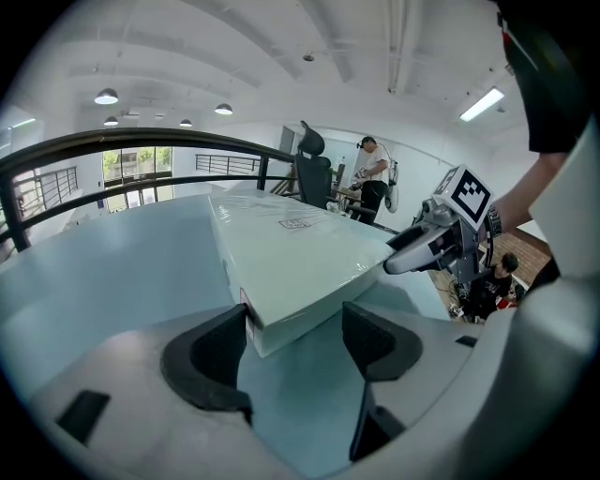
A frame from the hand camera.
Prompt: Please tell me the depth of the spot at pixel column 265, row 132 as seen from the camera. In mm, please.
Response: Its depth is about 4059mm.

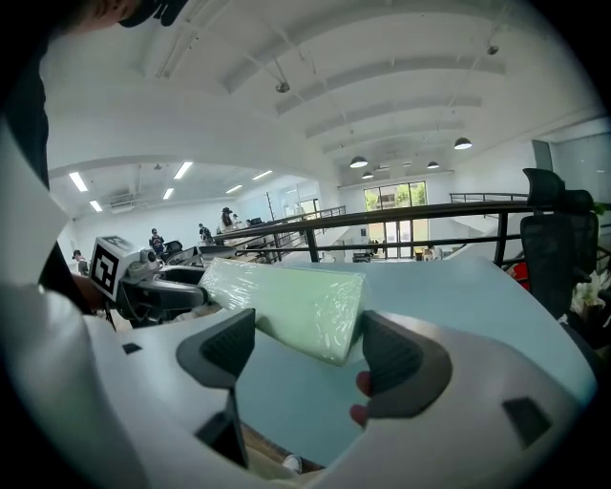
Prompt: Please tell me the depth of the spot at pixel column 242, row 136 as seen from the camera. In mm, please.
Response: Its depth is about 2355mm.

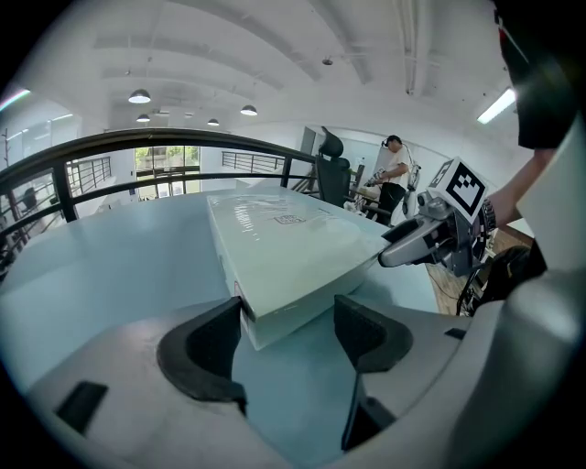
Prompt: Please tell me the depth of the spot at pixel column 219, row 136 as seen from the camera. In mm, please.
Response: Its depth is about 614mm.

